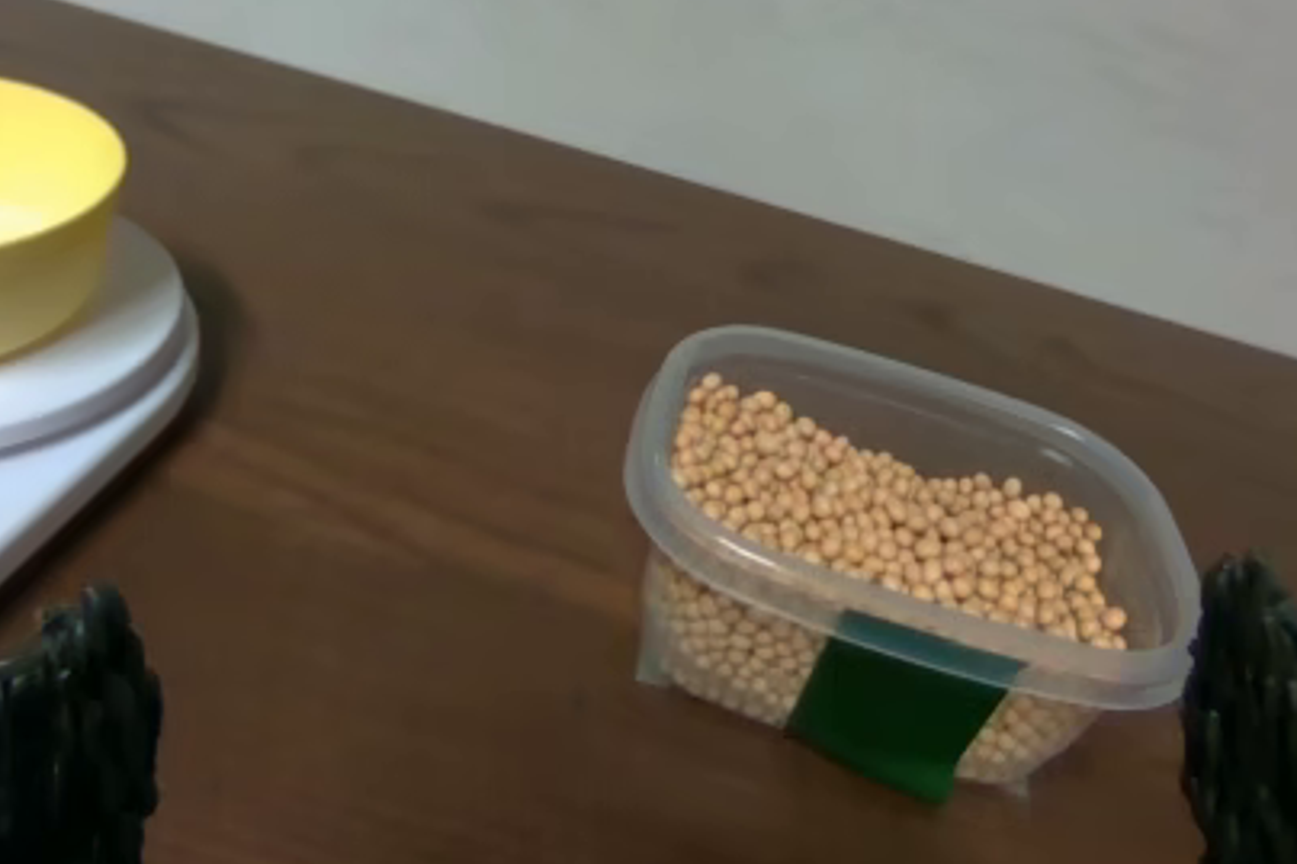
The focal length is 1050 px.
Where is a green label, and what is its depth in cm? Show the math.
Pixel: (890, 714)
Opposite edges: (819, 657), (974, 735)
Span in the image = √((974 - 819)² + (735 - 657)²) = 174 px
Physical span ≈ 4.6 cm
Depth = focal length · physical span / span in the image = 1050 · 4.6 / 174 = 27.8 cm
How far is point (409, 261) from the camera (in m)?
0.469
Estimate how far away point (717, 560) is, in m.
0.255
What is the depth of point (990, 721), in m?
0.271
